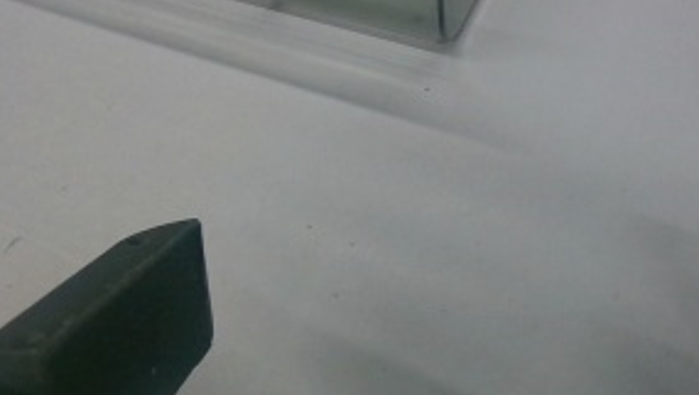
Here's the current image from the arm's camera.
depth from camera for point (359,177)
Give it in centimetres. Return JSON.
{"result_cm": 13.8}
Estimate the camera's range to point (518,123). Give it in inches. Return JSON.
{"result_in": 5.3}
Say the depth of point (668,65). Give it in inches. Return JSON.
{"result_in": 5.3}
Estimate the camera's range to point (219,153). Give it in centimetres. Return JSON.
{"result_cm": 15.1}
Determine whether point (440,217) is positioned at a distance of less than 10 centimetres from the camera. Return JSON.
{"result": false}
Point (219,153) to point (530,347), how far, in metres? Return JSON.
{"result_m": 0.095}
